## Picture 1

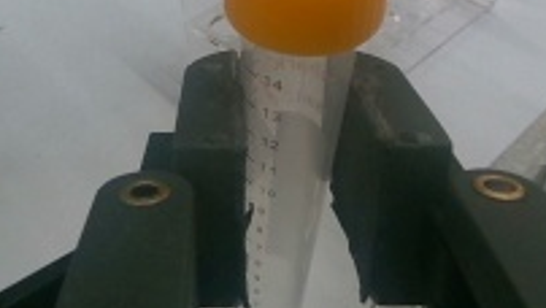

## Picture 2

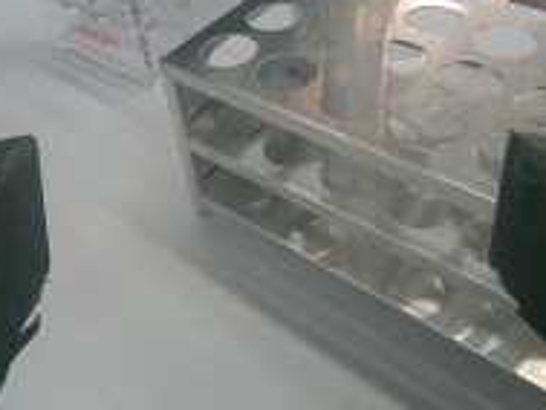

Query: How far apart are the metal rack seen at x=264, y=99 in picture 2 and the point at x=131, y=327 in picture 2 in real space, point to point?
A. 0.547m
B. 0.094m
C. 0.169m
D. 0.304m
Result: B
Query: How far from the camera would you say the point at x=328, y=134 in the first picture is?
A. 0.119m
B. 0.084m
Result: B
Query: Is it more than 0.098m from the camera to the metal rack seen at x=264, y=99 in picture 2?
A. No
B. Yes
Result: B
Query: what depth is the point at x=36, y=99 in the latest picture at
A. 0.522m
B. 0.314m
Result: B
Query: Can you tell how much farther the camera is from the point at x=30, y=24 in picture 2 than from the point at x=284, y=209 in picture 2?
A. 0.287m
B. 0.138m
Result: B
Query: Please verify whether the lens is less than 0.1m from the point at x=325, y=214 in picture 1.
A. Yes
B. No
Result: B
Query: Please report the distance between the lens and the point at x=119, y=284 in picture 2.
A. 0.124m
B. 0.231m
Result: B
